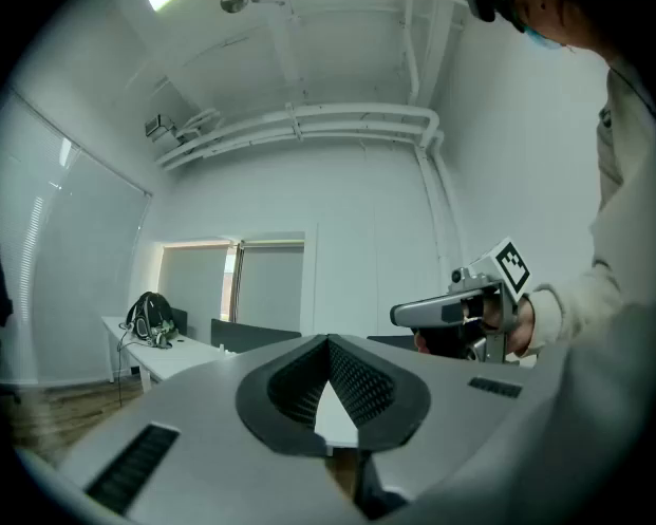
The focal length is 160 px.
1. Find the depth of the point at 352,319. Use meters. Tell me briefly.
Looks like 1.10 metres.
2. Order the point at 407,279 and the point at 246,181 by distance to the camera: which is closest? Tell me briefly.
The point at 407,279, I think.
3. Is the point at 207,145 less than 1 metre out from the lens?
no
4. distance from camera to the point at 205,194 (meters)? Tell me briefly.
Roughly 1.52 metres from the viewpoint.
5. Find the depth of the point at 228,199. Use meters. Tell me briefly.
1.46 metres or so.
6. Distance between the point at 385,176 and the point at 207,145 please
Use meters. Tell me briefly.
The distance is about 2.06 metres.
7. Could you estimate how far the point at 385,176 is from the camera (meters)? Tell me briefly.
I'd say 1.34 metres.
